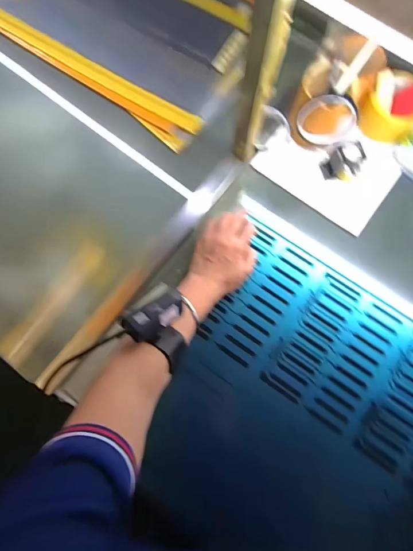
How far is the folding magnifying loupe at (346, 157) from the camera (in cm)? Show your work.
Opposite edges: (320, 163), (363, 163)
Physical span ≈ 7.2 cm
Span in the image = 363 - 320 = 43 px
Focal length ≈ 330 px
Distance = focal length × physical span / span in the image = 330 × 7.2 / 43 = 55.3 cm
